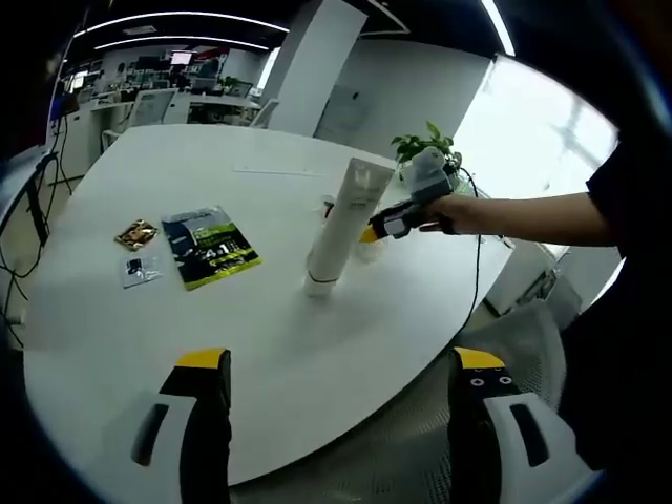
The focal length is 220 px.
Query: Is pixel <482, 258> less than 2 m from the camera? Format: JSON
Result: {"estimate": true}
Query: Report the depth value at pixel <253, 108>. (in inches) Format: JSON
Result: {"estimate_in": 77}
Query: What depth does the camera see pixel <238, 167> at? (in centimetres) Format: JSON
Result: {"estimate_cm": 53}
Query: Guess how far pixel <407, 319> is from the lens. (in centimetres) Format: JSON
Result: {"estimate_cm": 33}
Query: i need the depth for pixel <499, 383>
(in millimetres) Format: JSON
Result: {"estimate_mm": 62}
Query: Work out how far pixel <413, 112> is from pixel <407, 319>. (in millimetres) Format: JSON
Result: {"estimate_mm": 2976}
